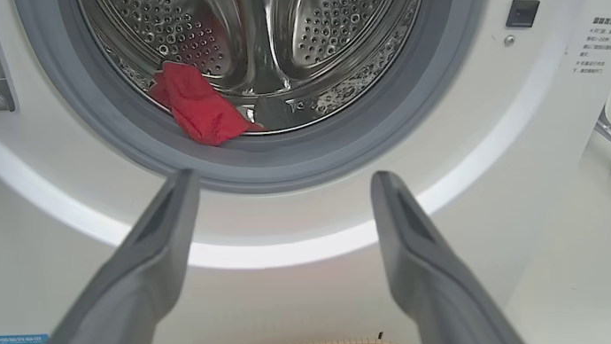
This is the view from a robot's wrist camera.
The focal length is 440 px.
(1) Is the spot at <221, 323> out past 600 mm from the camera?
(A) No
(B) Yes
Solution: (A)
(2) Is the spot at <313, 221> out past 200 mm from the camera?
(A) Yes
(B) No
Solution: (A)
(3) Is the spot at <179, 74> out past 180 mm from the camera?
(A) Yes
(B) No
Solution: (A)
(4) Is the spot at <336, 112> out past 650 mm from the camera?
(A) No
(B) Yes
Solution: (A)
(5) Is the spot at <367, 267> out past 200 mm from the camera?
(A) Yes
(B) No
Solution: (A)
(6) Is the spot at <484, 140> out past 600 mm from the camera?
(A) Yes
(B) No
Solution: (B)
